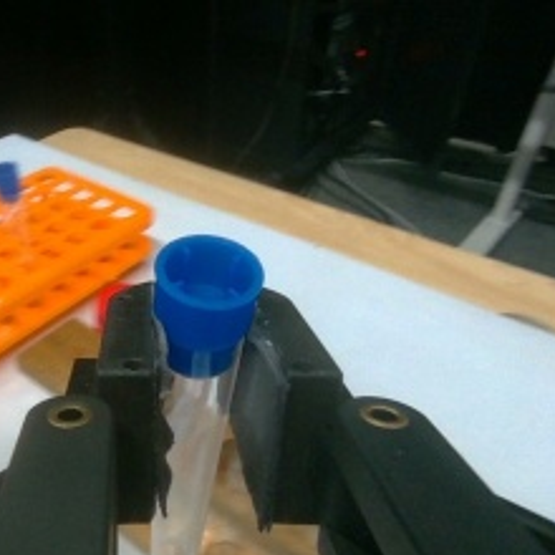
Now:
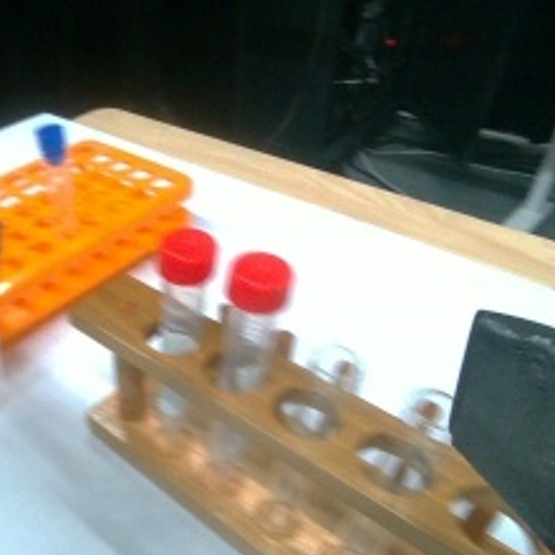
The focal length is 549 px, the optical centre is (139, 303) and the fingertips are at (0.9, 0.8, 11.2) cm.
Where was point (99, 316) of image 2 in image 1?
[47, 363]
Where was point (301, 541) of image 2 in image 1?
out of view
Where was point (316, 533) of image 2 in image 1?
out of view
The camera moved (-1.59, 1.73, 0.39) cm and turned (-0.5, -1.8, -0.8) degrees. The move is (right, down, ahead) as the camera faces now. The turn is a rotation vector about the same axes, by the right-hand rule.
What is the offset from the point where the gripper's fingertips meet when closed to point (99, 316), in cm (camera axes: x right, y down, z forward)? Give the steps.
Match in image 1: (47, 363)
Lens distortion: small
With the camera's turn undone = (47, 363) rotated by (0.5, 1.8, 0.8) degrees = (64, 357)
Disparity in y = 357 - 316 = 41 px
Pixels from centre = 357 - 303 = 54 px
Depth = (focal length * move down - pixels from centre * move ahead) / disparity = (549 * 1.73 - 54 * 0.39) / 41 = (949.77 - 21.06) / 41 = 928.71 / 41 = 22.7 cm
Right of the camera = (x - centre x) * depth / focal length = (99 - 139) * 22.7 / 549 = -1.7 cm
Down from the camera = (y - centre y) * depth / focal length = (316 - 303) * 22.7 / 549 = 0.5 cm
Offset = (right, down, depth) - fingertips = (-1.7, 0.5, 22.7) - (0.9, 0.8, 11.2) = (-2.6, -0.3, 11.5) cm
Between the fingers? no
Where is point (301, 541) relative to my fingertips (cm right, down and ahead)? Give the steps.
Match in image 1: out of view, so can't triangulate
Estimated depth ≈ 22.1 cm
Right of the camera = (x - centre x) * depth / focal length = (301 - 139) * 22.1 / 549 = 6.5 cm
Down from the camera = (y - centre y) * depth / focal length = (541 - 303) * 22.1 / 549 = 9.6 cm
Offset = (right, down, depth) - fingertips = (6.5, 9.6, 22.1) - (0.9, 0.8, 11.2) = (5.6, 8.8, 10.9) cm
Between the fingers? no
